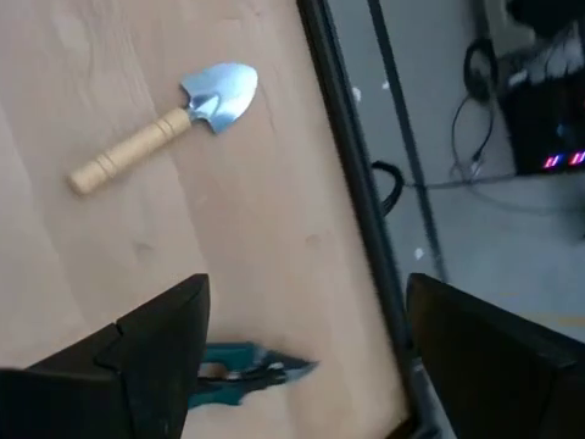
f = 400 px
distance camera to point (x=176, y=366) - 7.8 centimetres
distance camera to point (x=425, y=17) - 187.3 centimetres
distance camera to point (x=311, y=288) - 35.7 centimetres
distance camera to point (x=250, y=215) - 32.7 centimetres
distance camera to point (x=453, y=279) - 189.3 centimetres
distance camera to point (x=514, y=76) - 208.7 centimetres
